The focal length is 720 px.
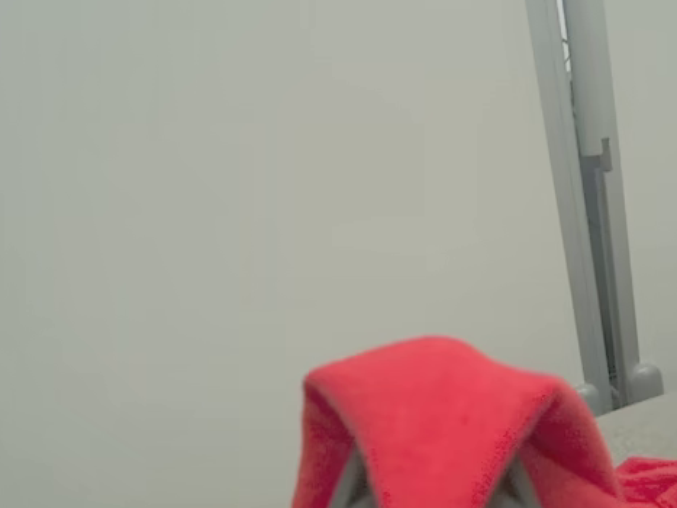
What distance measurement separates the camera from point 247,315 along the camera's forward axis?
2.372ft

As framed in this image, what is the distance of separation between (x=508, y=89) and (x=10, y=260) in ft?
1.60

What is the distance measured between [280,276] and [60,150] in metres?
0.23

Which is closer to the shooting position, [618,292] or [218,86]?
[218,86]

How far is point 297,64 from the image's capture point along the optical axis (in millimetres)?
661

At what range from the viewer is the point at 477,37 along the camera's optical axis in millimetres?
669

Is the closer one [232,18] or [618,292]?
[232,18]

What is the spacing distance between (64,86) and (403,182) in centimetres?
31.1

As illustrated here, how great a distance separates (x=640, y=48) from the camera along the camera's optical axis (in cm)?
67.8

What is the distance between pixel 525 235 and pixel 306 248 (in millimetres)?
226

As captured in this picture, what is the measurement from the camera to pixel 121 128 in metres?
0.66

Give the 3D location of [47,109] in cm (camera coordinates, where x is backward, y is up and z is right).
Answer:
(-65.2, 12.3, -24.9)

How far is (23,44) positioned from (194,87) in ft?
0.46

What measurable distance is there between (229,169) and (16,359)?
272 mm

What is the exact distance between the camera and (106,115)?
0.66 m

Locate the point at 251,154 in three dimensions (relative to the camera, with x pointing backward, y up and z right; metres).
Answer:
(-0.680, 0.090, -0.079)

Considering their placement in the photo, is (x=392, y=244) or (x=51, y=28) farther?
(x=392, y=244)

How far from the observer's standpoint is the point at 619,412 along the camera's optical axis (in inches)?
19.66

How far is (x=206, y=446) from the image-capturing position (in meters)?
0.76

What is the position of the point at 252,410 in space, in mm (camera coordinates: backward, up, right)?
(-752, -164, -87)

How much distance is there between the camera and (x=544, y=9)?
2.195 feet
